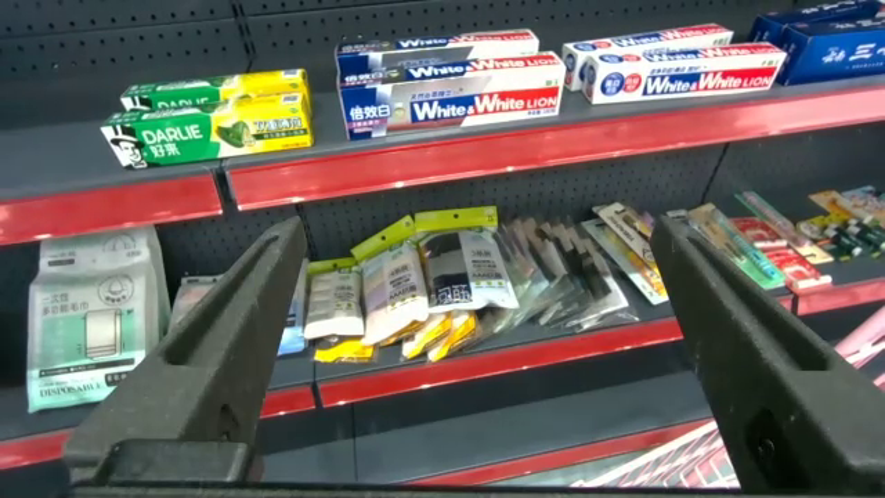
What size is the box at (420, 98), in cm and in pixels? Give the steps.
True span ≈ 22.7 cm
Edges: (343, 108), (562, 81)
Span in the image = √((562 - 343)² + (108 - 81)²) = 221 px
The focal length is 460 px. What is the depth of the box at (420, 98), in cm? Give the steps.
Depth = focal length · true span / span in the image = 460 · 22.7 / 221 = 47.2 cm
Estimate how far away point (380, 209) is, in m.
0.883
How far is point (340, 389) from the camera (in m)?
0.763
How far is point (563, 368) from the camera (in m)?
1.143
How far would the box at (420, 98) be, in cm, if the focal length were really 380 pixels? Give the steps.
Depth = focal length · true span / span in the image = 380 · 22.7 / 221 = 39.0 cm
